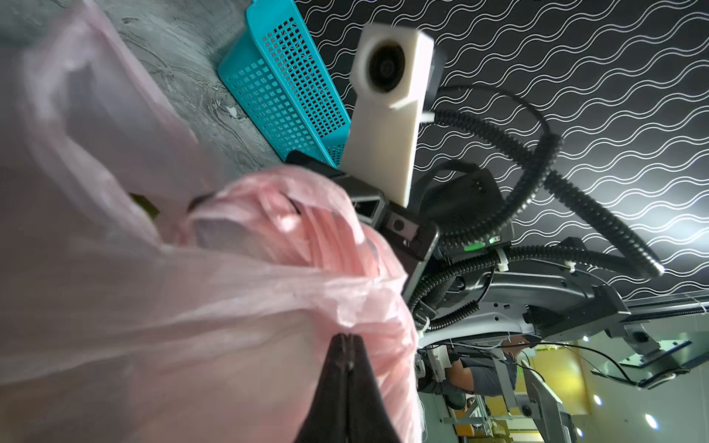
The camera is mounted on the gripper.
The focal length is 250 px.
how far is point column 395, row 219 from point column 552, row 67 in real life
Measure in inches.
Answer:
Around 25.2 in.
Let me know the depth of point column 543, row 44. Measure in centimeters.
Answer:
Around 53.3 cm.
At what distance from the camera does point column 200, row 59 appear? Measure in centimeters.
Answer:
Around 36.0 cm.
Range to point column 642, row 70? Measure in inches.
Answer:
Around 19.6 in.
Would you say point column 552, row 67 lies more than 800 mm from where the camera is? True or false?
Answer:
False.
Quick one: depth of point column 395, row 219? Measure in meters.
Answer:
Around 0.150 m.
